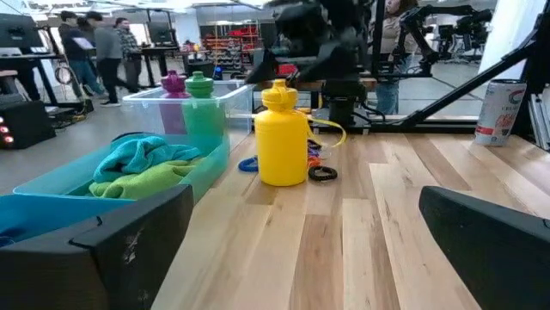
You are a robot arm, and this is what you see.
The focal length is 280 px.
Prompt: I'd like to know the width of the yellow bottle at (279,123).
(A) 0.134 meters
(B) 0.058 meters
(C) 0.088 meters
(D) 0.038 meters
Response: C

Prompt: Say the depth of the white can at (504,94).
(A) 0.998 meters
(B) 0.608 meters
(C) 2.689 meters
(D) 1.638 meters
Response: B

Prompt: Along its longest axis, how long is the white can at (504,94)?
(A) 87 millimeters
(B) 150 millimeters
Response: B

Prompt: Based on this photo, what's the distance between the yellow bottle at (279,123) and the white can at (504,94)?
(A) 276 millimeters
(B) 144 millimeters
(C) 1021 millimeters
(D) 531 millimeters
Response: D

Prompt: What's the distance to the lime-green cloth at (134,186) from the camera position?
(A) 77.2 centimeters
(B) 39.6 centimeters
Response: B

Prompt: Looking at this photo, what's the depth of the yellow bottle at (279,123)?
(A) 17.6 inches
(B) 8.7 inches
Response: A

